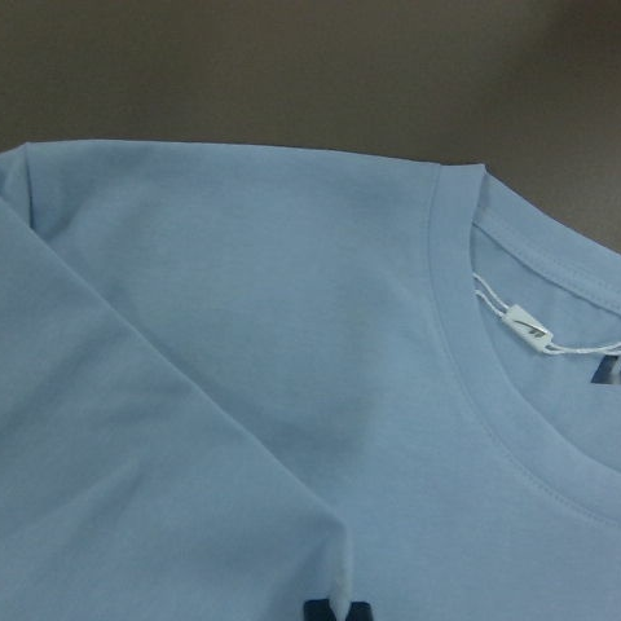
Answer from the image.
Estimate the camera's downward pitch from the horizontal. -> Approx. 72°
